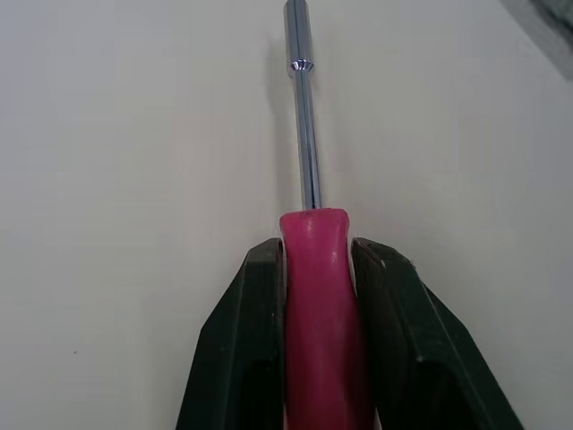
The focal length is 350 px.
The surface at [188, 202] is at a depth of 12.1 cm.
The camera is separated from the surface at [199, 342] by 6.2 cm.
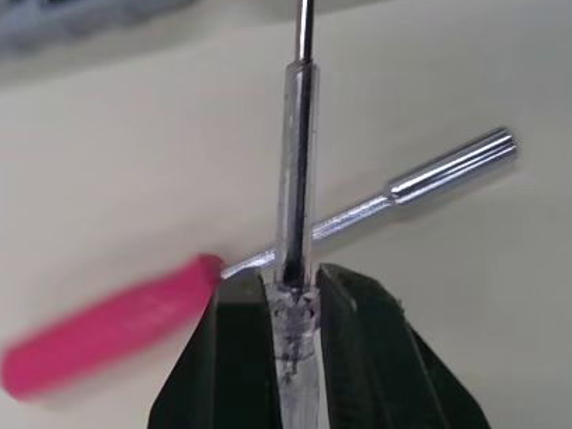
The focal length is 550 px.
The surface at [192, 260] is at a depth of 16.4 cm.
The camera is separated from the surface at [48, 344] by 17.6 cm.
